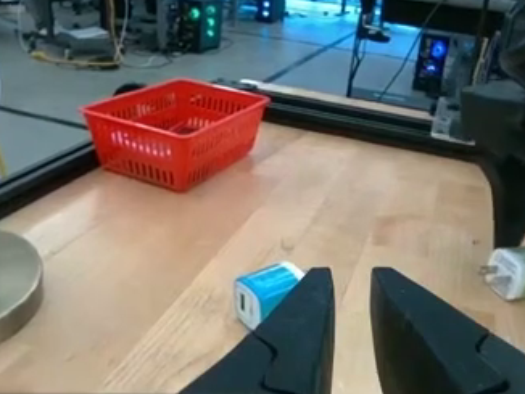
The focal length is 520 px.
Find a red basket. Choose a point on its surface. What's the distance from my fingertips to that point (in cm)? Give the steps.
Where the fingertips would meet: at (347, 284), depth ≈ 11.0 cm
Red basket: at (168, 116), depth ≈ 55.5 cm
Ahead = object depth - fingertip depth = 55.5 - 11.0 = 44.5 cm
Right of the fingertips ≈ -14.9 cm
Down from the fingertips ≈ -10.1 cm
Straight-line distance = sqrt(ahead^2 + right^2 + down^2) = sqrt(44.5^2 + (-14.9)^2 + (-10.1)^2) = 48.0 cm
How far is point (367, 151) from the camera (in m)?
0.57
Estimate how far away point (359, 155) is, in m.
0.56
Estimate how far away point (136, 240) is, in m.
0.37
